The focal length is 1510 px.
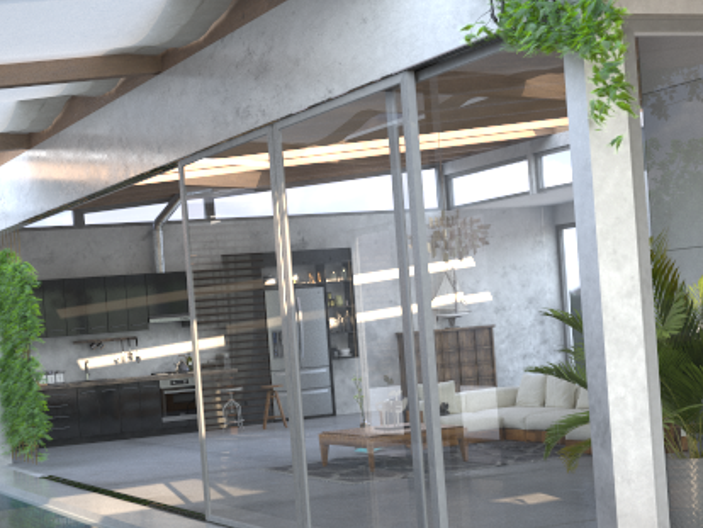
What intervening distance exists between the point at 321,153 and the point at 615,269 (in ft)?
9.40

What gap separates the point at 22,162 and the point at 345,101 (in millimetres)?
7711

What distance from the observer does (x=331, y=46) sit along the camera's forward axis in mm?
8817

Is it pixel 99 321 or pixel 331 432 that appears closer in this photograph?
pixel 331 432

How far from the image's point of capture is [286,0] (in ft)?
30.9

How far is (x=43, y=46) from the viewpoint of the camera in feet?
33.6

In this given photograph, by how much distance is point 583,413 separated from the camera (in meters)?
6.90

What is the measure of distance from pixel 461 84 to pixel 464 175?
461mm

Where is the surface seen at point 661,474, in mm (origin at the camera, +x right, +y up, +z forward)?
(1357, -927, 6667)

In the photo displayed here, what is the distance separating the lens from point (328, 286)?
9076mm

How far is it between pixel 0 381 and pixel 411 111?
428 inches

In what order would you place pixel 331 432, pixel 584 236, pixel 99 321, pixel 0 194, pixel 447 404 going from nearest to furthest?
pixel 584 236, pixel 447 404, pixel 331 432, pixel 0 194, pixel 99 321

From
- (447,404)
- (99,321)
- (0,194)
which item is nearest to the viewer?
(447,404)

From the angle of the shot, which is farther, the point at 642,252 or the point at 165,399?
the point at 165,399

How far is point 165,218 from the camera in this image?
2154 centimetres

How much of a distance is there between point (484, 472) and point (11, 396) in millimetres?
10702

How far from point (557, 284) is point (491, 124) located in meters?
0.94

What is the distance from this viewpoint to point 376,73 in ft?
27.4

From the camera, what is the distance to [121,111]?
492 inches

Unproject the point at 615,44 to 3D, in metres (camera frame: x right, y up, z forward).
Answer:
(1.03, 0.86, 6.07)

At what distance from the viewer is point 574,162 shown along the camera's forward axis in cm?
670

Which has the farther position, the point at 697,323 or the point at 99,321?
the point at 99,321

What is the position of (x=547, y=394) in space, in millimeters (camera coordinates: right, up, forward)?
(922, -619, 7148)
